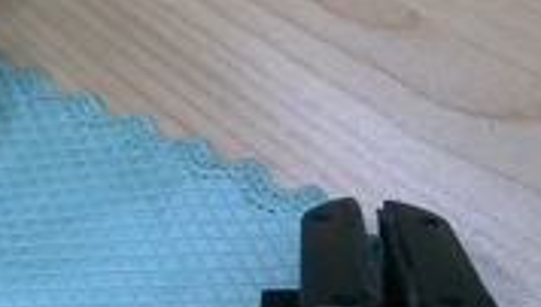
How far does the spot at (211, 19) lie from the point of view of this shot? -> Depth: 146mm.
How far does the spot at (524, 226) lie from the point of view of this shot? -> Depth: 112mm.
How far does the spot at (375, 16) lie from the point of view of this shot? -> Depth: 140mm.
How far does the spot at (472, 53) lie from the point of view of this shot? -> Depth: 132mm.
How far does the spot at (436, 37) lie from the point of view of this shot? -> Depth: 135mm.
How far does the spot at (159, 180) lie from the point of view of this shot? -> Depth: 111mm.
